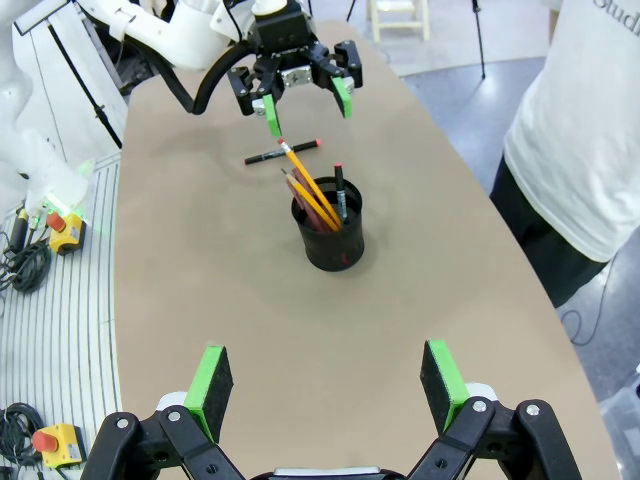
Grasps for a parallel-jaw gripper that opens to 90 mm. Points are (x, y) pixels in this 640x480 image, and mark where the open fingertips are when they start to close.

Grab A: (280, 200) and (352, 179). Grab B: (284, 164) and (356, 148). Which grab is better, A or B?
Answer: A

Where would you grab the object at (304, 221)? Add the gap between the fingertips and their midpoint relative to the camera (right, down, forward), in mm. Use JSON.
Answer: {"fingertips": [[287, 200], [364, 188]], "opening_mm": 90, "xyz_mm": [6, -61, 412]}

